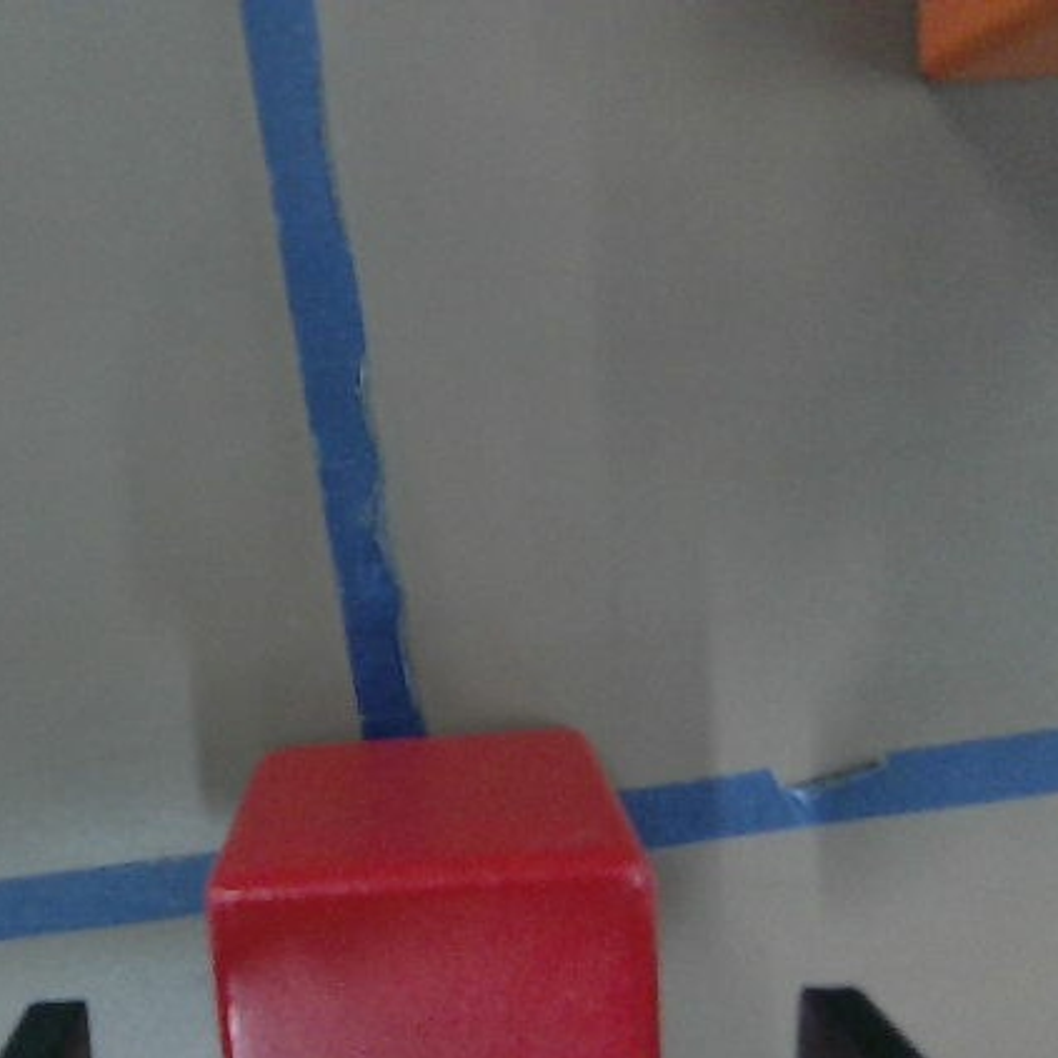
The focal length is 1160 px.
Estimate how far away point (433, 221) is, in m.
0.159
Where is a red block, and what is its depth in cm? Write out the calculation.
Position in the image: (436, 901)
Edges: (217, 977), (655, 963)
Size in the image = √((655 - 217)² + (977 - 963)²) = 438 px
Physical size ≈ 4.8 cm
Depth = focal length × physical size / size in the image = 1160 × 4.8 / 438 = 12.7 cm
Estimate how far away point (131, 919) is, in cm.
18.1
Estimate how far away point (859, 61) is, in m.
0.152
